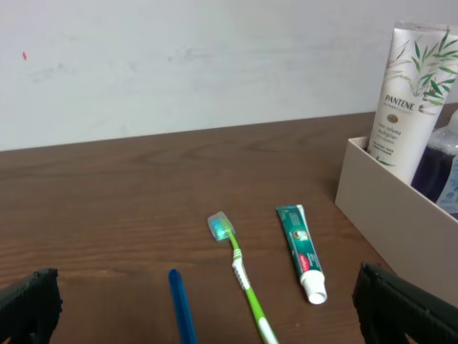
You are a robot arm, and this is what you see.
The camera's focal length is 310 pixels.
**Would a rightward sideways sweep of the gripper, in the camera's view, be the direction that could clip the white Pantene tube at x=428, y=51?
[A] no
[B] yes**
B

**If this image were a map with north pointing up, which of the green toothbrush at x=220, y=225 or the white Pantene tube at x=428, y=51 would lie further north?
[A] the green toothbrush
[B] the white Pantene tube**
B

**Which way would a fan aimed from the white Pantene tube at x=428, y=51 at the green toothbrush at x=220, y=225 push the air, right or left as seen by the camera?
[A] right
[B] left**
B

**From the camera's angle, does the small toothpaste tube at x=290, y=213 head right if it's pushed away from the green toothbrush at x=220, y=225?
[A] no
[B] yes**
B

